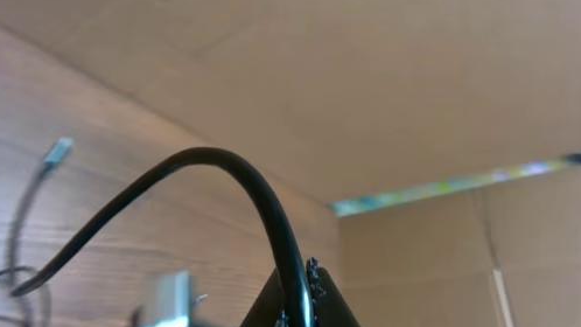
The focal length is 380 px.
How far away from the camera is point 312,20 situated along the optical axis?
54.0cm

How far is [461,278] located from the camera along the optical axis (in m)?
0.92

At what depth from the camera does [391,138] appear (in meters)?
0.82

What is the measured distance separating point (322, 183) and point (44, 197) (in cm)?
65.9

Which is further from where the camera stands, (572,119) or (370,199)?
(370,199)

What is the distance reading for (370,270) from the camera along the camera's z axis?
1.08m

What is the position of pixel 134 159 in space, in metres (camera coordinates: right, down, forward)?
(-0.278, -0.008, 0.688)

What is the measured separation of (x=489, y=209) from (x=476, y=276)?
16.8 cm

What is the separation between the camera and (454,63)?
60.0 cm

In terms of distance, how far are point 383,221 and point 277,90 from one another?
604 millimetres

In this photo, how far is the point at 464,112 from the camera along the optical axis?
0.72 m

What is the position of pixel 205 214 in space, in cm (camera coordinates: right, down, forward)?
(-17.2, 10.3, 78.9)

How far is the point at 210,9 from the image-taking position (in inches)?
20.94

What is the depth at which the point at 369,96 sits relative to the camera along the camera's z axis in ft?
2.26

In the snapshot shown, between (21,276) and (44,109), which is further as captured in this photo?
(44,109)

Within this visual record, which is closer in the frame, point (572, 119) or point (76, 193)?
point (76, 193)

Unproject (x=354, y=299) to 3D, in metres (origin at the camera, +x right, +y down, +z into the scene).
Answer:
(0.181, 0.385, 1.082)

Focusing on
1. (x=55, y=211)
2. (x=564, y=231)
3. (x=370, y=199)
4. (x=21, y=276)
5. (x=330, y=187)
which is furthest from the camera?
(x=370, y=199)

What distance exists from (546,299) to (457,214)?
270 millimetres

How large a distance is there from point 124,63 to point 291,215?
1.852 ft

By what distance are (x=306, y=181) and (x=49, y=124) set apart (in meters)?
0.62

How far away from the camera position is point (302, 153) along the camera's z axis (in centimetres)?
89.1

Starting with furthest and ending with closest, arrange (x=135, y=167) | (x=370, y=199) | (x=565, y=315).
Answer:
(x=370, y=199) > (x=565, y=315) > (x=135, y=167)
